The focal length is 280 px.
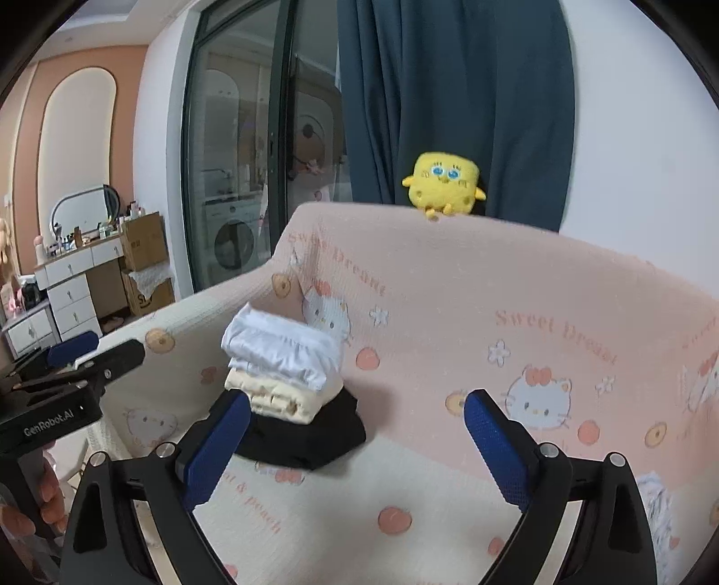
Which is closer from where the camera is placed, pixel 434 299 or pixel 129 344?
pixel 129 344

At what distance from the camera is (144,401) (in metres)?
0.395

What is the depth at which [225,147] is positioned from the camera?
1460 mm

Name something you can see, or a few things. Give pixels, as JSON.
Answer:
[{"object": "crumpled white garment", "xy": [659, 518]}]

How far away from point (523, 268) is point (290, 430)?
0.551 m

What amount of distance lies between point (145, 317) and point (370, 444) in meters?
0.535

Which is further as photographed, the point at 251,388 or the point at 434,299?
the point at 434,299

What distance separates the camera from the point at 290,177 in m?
1.016

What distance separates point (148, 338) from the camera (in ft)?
1.325

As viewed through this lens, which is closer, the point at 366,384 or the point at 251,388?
the point at 251,388

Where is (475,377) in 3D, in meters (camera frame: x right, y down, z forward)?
(0.270, 0.157, 0.596)

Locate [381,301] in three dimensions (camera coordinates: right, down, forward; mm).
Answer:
(55, -22, 703)

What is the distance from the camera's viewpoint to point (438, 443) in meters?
0.514

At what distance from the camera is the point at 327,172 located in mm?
1107

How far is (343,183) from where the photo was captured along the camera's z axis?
1120mm

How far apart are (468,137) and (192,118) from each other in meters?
1.598

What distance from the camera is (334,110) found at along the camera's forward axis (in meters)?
0.923

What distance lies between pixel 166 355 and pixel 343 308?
46.9 centimetres
